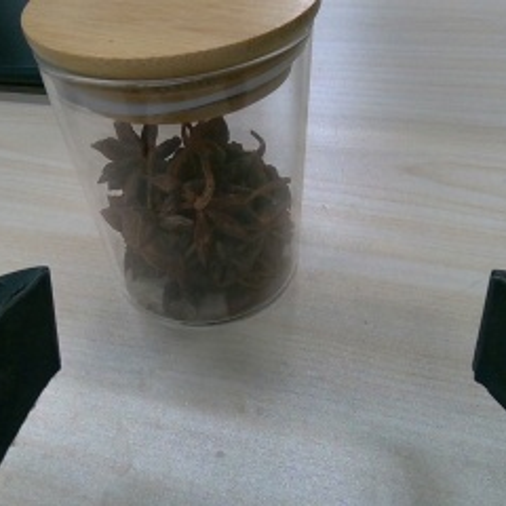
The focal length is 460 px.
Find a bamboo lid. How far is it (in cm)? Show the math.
Location: (110, 39)
Opposite edges: (28, 40), (300, 40)
Span in the image = 300 - 28 = 272 px
Real span ≈ 5.5 cm
Depth = focal length · real span / span in the image = 460 · 5.5 / 272 = 9.3 cm
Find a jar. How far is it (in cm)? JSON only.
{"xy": [176, 74], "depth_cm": 8.5}
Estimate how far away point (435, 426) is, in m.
0.118
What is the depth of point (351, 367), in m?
0.132
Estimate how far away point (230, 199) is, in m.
0.112
